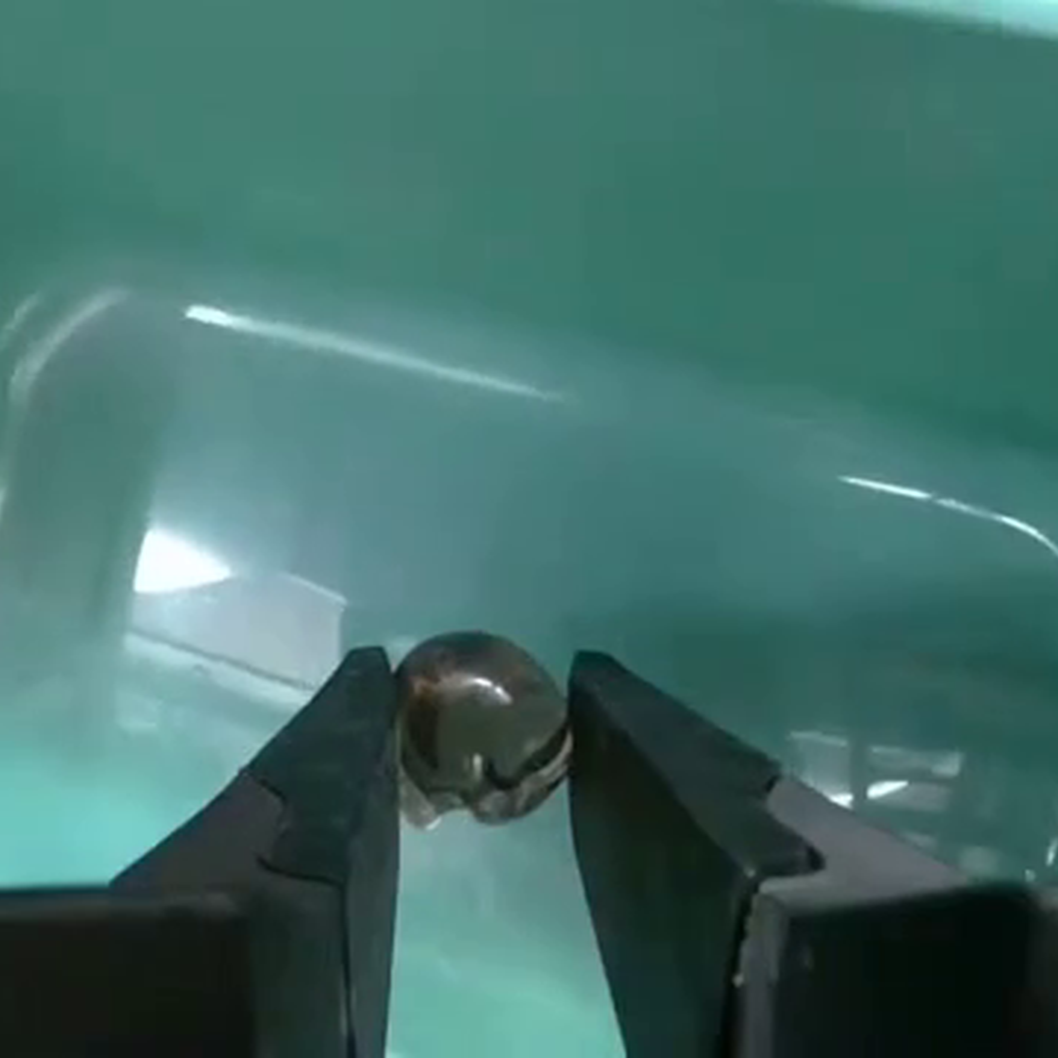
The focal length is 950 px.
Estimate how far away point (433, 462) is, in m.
0.14
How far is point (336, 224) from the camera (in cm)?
11.2
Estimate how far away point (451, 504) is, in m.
0.14
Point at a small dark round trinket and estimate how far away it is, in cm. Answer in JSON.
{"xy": [477, 730], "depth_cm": 10.0}
